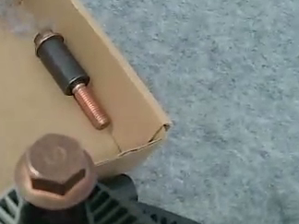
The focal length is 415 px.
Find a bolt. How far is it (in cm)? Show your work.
Pixel: (58, 169)
Edge pixels: (26, 199), (84, 149)
Span in pixels = √((84 − 26)² + (199 − 149)²) = 77 px
Physical span ≈ 2.1 cm
Distance = focal length × physical span / span in pixels = 415 × 2.1 / 77 = 11.3 cm
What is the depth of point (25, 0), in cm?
33.2
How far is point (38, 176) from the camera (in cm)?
10.8
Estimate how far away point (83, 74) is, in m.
0.28
